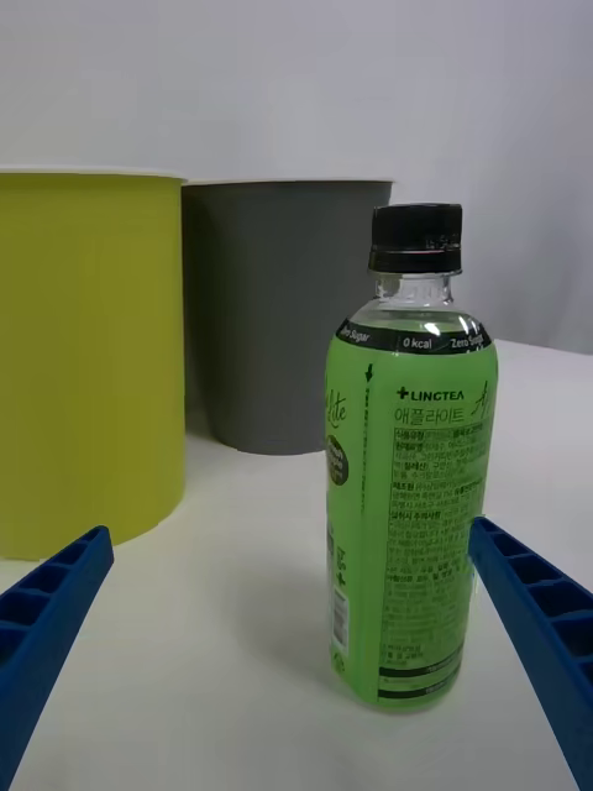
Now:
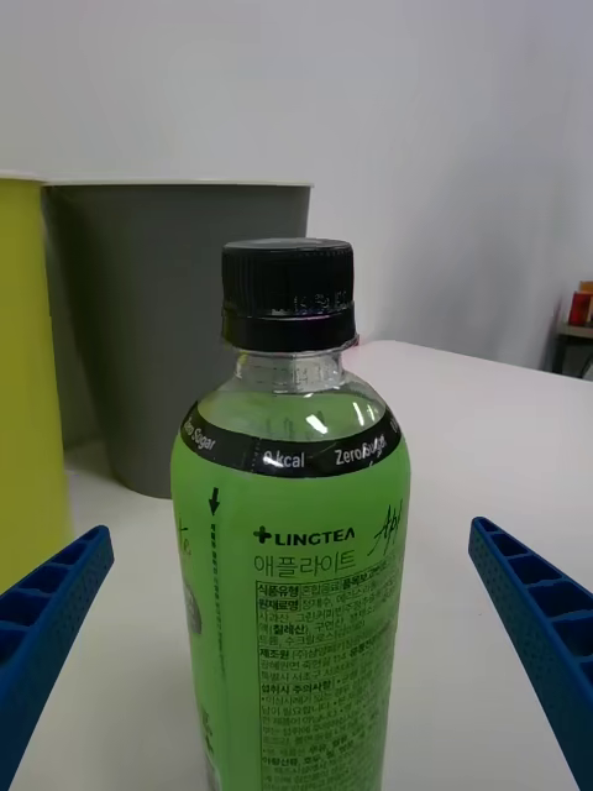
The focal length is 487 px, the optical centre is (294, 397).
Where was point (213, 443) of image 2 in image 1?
[367, 336]
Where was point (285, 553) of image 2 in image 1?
[417, 406]
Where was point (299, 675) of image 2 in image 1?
[419, 504]
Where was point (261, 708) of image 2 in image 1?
[389, 532]
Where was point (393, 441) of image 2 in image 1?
[487, 340]
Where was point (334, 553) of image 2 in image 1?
[449, 408]
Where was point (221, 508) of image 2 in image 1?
[374, 378]
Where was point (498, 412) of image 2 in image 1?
[562, 392]
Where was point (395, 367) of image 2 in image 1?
hidden
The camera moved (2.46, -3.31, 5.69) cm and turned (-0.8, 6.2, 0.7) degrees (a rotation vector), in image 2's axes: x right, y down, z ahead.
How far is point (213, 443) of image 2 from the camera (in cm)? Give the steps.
In image 1: (367, 336)
Lens distortion: small
With the camera's turn undone = (367, 336) rotated by (0.8, -6.2, -0.7) degrees = (313, 329)
Disparity in y = 329 - 443 = -114 px
Pixels from centre = 329 - 397 = -68 px
Depth = (focal length * move down - pixels from centre * move ahead) / disparity = (487 * (-3.31) - (-68) * 5.69) / (-114) = (-1611.97 - (-386.92)) / (-114) = -1225.05 / (-114) = 10.7 cm
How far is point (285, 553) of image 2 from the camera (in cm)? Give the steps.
In image 1: (417, 406)
Lens distortion: small
With the camera's turn undone = (417, 406) rotated by (0.8, -6.2, -0.7) degrees = (362, 398)
Disparity in y = 398 - 553 = -155 px
Pixels from centre = 398 - 397 = 1 px
Depth = (focal length * move down - pixels from centre * move ahead) / disparity = (487 * (-3.31) - 1 * 5.69) / (-155) = (-1611.97 - 5.69) / (-155) = -1617.66 / (-155) = 10.4 cm
